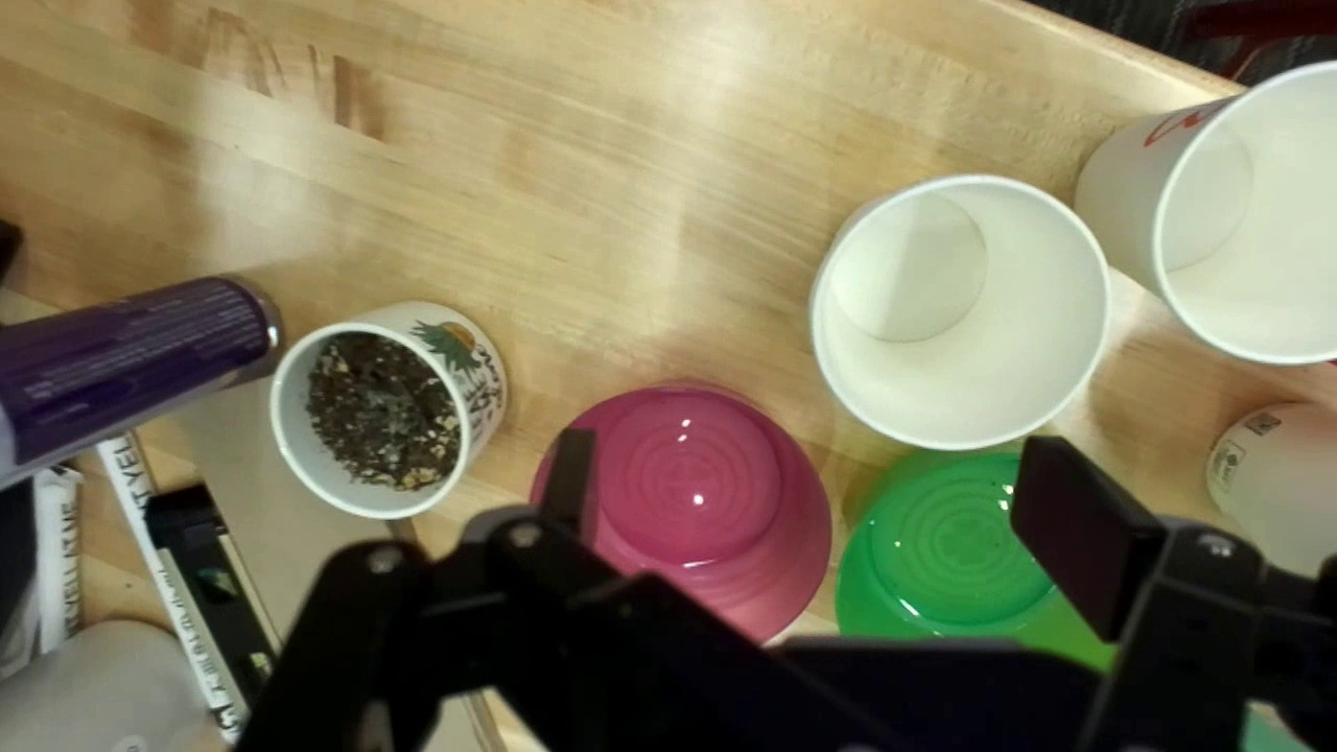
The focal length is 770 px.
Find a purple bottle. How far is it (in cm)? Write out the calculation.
Pixel: (132, 356)
Endpoints: (96, 306), (147, 419)
Span in pixels = √((147 - 96)² + (419 - 306)²) = 124 px
Real span ≈ 4.6 cm
Distance = focal length × real span / span in pixels = 770 × 4.6 / 124 = 28.6 cm
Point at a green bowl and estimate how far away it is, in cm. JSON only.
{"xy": [950, 549], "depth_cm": 33.2}
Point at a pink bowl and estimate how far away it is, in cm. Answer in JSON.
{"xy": [689, 486], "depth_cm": 34.0}
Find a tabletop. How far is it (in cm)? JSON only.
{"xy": [586, 189], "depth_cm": 31.5}
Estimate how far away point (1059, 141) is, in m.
0.282
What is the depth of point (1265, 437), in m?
0.283
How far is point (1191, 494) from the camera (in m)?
0.314
